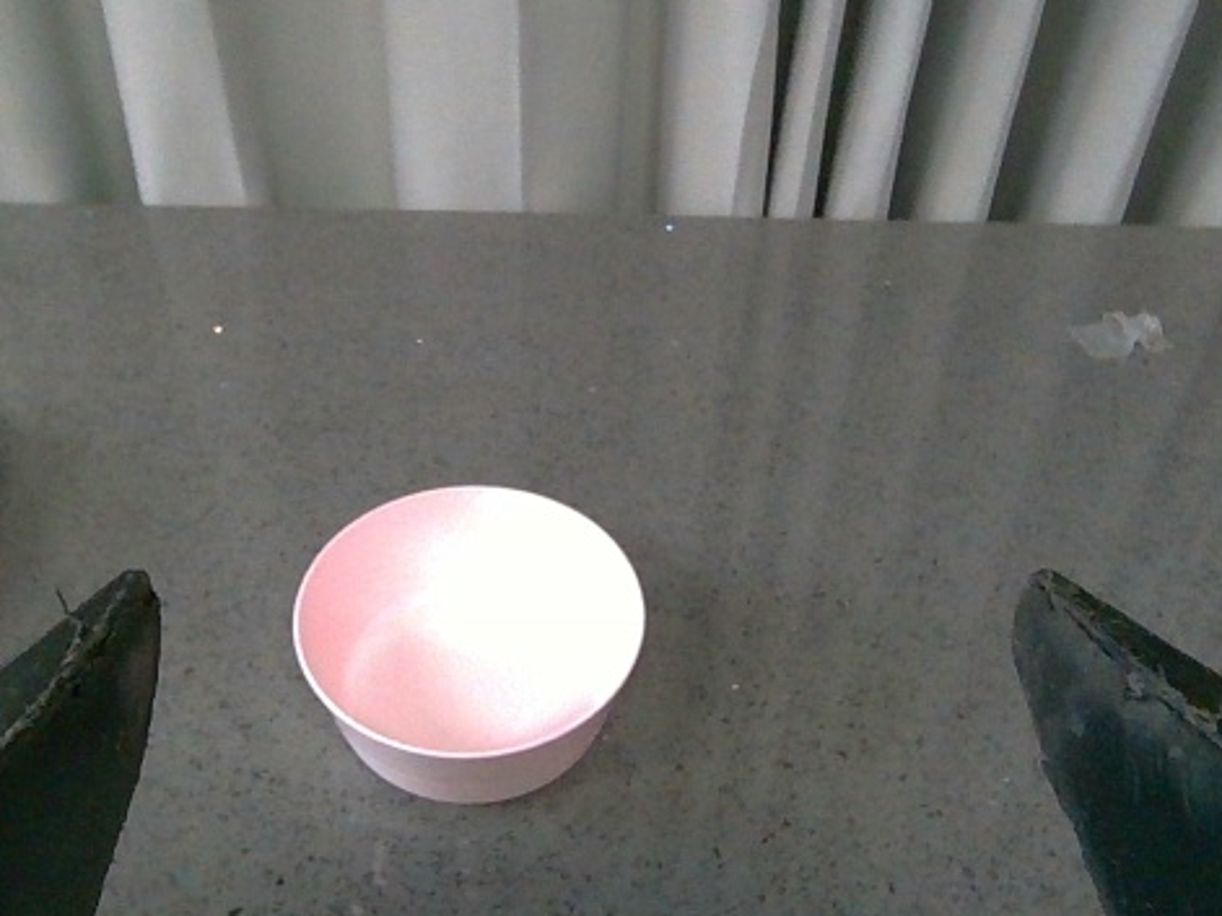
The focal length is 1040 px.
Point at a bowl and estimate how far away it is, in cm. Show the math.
Location: (468, 616)
Edge pixels: (390, 779), (532, 493)
Size in the image = √((532 - 390)² + (779 - 493)²) = 319 px
Real size ≈ 12.0 cm
Depth = focal length × real size / size in the image = 1040 × 12.0 / 319 = 39.1 cm
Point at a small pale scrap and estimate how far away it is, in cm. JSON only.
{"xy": [1114, 336], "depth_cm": 58.3}
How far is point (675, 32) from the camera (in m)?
0.652
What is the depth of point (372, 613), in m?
0.398
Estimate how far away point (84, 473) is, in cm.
48.1
